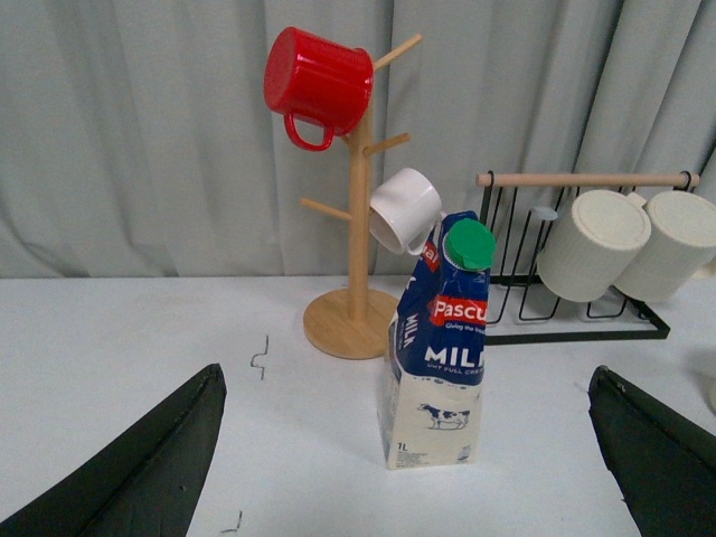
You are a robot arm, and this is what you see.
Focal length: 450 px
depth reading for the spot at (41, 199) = 53 centimeters
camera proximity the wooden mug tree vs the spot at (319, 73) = the spot at (319, 73)
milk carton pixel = (439, 348)
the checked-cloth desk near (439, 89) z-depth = no checked-cloth desk in this image
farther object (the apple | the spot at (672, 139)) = apple not visible
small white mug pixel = (403, 212)
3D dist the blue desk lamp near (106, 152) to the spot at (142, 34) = no blue desk lamp visible
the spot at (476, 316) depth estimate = 28 centimeters
